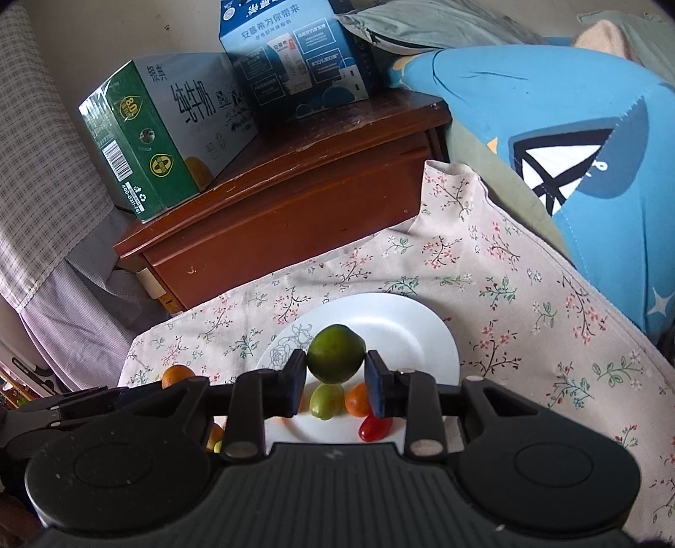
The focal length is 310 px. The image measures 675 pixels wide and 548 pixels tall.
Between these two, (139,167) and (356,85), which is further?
(356,85)

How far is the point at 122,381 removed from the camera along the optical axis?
417 mm

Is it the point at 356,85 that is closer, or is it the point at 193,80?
the point at 193,80

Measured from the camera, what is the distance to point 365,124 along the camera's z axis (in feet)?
1.051

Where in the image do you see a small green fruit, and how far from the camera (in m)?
(326, 401), 0.255 m

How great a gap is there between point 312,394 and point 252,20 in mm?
607

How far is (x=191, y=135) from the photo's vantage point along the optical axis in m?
0.348

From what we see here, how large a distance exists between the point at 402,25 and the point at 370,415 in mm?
480

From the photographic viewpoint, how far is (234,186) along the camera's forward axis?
35.0 centimetres

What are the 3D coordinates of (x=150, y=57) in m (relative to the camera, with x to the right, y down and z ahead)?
(-0.227, -0.281, 0.263)

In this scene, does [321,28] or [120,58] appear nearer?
[321,28]

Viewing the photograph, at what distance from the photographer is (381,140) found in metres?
0.333

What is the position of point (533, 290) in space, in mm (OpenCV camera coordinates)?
(181, 6, 243)

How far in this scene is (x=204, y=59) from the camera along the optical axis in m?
0.398

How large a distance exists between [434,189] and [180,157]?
0.303 meters

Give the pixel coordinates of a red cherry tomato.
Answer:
(374, 427)

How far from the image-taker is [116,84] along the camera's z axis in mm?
247

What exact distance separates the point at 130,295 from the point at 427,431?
0.691 m

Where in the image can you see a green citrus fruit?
[336,353]

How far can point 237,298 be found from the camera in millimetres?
450
